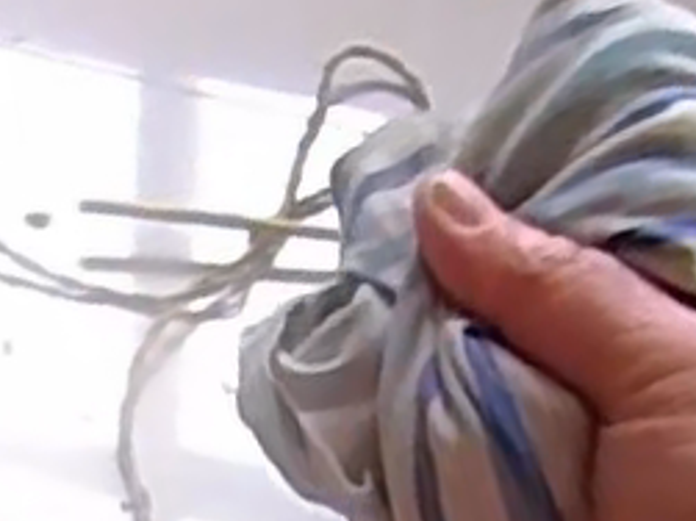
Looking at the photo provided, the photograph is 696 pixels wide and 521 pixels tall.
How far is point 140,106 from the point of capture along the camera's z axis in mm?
1242

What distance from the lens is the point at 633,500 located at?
0.293 metres

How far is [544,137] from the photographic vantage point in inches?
13.04

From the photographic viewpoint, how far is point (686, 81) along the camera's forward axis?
33.1 centimetres

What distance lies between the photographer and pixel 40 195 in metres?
1.170

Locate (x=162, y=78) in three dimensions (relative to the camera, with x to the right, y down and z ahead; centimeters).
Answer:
(-12.6, -12.3, 126.8)

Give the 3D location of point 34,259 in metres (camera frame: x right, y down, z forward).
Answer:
(-0.192, -0.001, 1.133)

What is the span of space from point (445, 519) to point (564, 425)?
0.083 ft

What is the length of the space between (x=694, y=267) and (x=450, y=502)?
0.055 meters

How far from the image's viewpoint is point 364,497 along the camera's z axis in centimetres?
31.5

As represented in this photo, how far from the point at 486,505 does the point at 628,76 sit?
8.2 centimetres

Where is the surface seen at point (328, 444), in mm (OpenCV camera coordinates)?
(-3, 31, 318)

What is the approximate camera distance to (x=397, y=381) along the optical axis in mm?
317

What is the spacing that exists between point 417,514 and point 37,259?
849 millimetres

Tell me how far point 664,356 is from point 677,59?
0.210ft

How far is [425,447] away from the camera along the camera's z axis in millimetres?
308

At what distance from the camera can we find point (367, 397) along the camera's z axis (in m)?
0.319

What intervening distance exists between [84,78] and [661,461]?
100.8 centimetres
